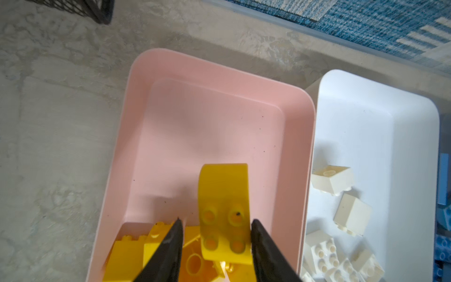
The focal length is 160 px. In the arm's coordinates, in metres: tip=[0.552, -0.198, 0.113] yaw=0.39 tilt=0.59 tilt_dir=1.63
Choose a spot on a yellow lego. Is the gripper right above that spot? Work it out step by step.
Yellow lego: pixel (224, 226)
Spot straight below the gripper: (215, 227)
Error right in the image ≈ 0.003 m
Error up in the image ≈ 0.003 m
Image right, in the arm's axes = (cos(yaw), sin(yaw)) = (cos(0.39), sin(0.39)) = (0.925, 0.380)
Image up, in the arm's axes = (-sin(yaw), cos(yaw)) = (-0.380, 0.925)
Move = error right × image right + error up × image up = 0.003 × (0.925, 0.380) + 0.003 × (-0.380, 0.925) = (0.002, 0.004) m
Target = tip + move = (0.552, -0.198) + (0.002, 0.004) = (0.554, -0.194) m
Distance to move = √(0.002² + 0.004²) = 0.004 m
Lined up (within 0.02 m)? 0.004 < 0.02, so yes
